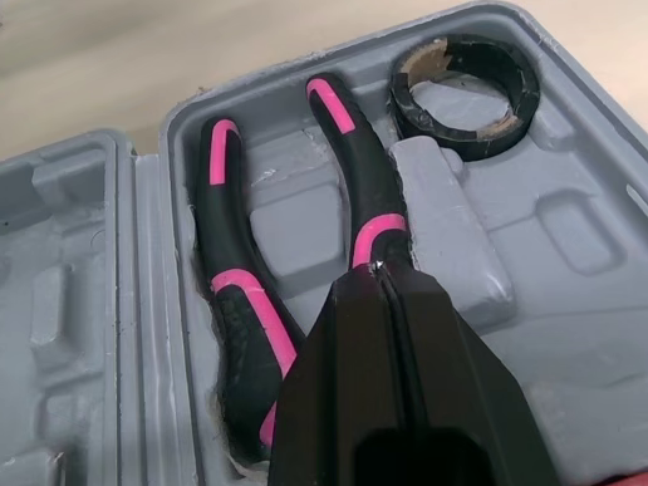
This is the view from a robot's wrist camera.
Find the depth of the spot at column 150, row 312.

125 millimeters

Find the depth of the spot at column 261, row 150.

164 millimeters

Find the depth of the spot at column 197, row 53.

214 millimeters

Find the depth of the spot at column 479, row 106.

148 millimeters

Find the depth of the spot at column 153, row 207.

144 millimeters

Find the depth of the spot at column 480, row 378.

66 millimeters

